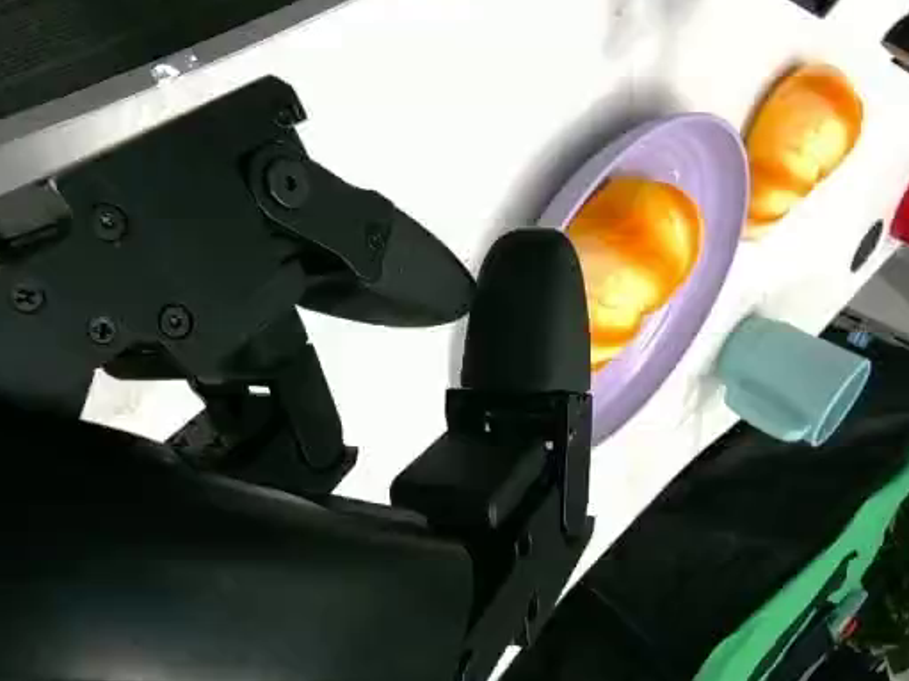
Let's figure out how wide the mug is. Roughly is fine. About 4 inches.
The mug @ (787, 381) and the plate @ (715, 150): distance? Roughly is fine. About 9 inches.
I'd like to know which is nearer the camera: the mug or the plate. The plate.
